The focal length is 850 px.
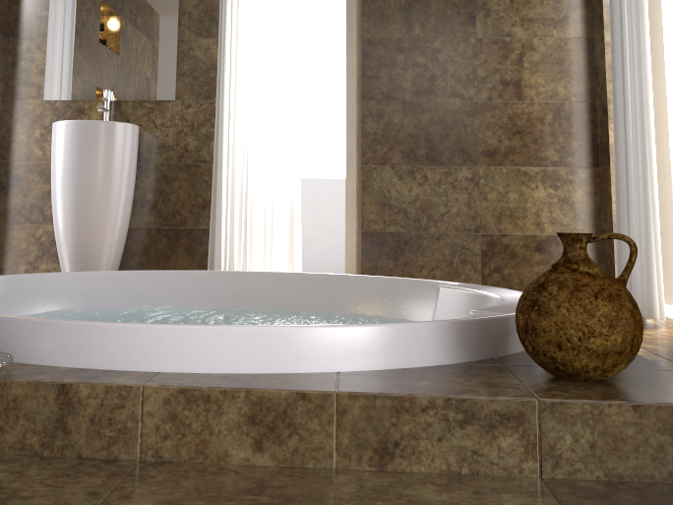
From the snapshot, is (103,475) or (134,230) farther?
(134,230)

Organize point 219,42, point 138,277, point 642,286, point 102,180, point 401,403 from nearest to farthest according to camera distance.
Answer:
point 401,403, point 138,277, point 642,286, point 102,180, point 219,42

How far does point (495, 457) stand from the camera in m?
1.51

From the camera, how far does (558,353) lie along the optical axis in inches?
64.1

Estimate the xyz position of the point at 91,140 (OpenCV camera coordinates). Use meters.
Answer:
(-1.25, -0.56, 4.28)

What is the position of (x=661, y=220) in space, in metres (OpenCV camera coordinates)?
(1.62, -0.18, 4.41)

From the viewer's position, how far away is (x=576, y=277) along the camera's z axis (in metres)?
1.65

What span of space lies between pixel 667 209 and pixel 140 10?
9.88ft

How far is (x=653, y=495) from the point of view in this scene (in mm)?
1440

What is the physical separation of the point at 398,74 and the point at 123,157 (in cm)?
157

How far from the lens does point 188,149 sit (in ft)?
15.5

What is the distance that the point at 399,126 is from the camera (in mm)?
4682

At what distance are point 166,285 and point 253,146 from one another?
1.57 m

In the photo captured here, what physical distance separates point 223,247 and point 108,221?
651 millimetres

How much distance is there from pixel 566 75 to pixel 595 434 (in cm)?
349

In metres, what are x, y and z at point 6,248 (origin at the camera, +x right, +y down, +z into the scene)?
(-1.85, -0.02, 4.75)

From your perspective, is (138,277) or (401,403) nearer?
(401,403)

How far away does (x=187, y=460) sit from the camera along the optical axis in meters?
1.52

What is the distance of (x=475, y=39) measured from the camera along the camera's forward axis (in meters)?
4.66

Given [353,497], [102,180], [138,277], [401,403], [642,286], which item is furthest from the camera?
[102,180]

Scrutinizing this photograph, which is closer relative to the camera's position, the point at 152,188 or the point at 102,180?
the point at 102,180

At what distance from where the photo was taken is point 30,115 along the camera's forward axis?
4723mm

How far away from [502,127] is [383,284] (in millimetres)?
1816
